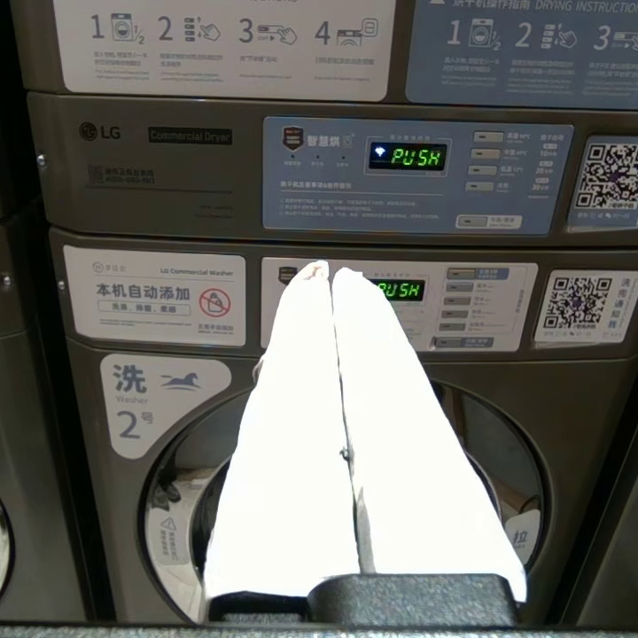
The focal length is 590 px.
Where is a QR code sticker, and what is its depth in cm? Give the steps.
Location: (617, 165)
Endpoints: (614, 209), (616, 143)
Size in the image = sqrt((616 - 614)**2 + (209 - 143)**2) = 66 px
Real size ~ 6.3 cm
Distance from the camera = focal length * real size / size in the image = 590 * 6.3 / 66 = 56.3 cm
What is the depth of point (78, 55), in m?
0.506
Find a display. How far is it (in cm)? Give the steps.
Location: (396, 156)
Endpoints: (370, 155), (447, 158)
Size in the image = sqrt((447 - 370)**2 + (158 - 155)**2) = 77 px
Real size ~ 7.1 cm
Distance from the camera = focal length * real size / size in the image = 590 * 7.1 / 77 = 54.4 cm
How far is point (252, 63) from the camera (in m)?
0.502
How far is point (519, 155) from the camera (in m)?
0.537
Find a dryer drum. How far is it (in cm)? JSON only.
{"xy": [188, 477], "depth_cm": 73.7}
